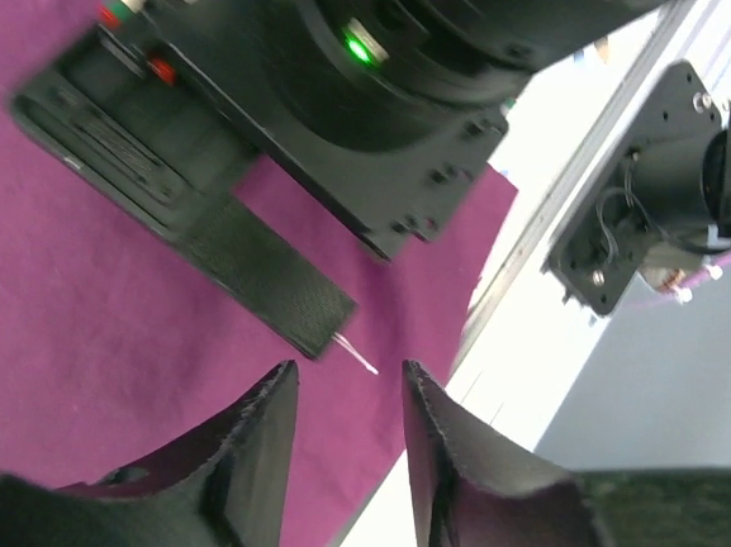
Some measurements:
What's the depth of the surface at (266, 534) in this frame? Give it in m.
0.097 metres
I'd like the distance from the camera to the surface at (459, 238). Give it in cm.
29.9 centimetres
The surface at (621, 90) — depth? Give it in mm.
351 millimetres
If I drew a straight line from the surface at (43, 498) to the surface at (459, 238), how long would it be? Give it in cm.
27.7 centimetres
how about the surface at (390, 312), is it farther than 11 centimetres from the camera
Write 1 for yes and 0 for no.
1
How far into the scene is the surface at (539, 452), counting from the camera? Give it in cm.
34.1 centimetres
